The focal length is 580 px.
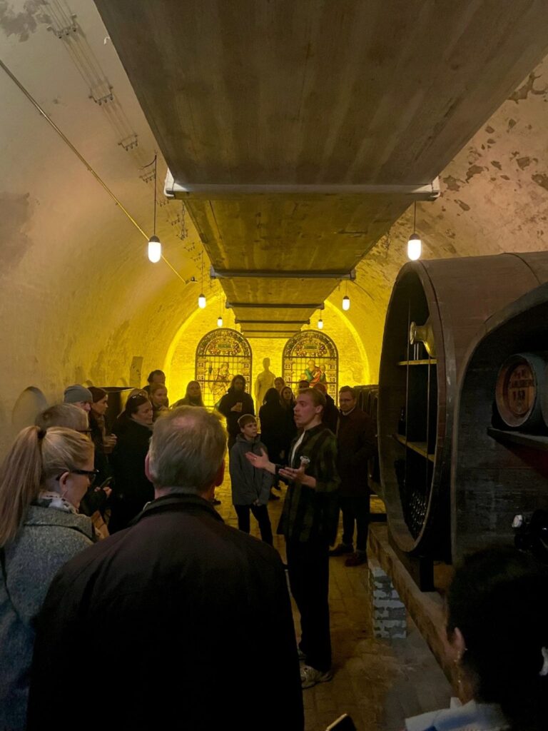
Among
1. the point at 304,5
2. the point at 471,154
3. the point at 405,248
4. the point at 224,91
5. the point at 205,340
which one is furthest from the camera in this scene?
the point at 205,340

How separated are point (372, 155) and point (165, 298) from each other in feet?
35.0

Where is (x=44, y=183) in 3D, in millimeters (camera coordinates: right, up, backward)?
(-2211, 1750, -5555)

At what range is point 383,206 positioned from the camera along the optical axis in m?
4.16

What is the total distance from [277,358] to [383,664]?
625 inches

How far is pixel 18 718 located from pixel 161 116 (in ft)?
8.46

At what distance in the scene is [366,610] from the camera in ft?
15.4

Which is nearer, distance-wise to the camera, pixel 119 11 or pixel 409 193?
pixel 119 11

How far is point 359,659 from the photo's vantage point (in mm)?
3889

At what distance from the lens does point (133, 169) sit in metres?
6.69

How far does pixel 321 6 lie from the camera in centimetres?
198

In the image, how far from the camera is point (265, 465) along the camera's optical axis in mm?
3660

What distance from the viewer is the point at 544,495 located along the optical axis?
2.27 meters

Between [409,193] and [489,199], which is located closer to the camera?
[409,193]

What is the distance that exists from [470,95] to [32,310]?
5556 millimetres

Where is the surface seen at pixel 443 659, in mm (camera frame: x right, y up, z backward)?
(657, -1142, -2236)

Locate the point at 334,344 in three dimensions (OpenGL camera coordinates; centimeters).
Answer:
(202, 70, -1928)

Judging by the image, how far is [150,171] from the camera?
6969 millimetres

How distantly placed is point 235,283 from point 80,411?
4703mm

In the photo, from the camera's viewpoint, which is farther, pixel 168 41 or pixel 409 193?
pixel 409 193

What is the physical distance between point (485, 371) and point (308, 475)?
1611 millimetres

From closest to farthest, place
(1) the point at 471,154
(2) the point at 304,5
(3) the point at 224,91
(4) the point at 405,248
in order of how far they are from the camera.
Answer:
1. (2) the point at 304,5
2. (3) the point at 224,91
3. (1) the point at 471,154
4. (4) the point at 405,248

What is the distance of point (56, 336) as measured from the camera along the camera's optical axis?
7766mm
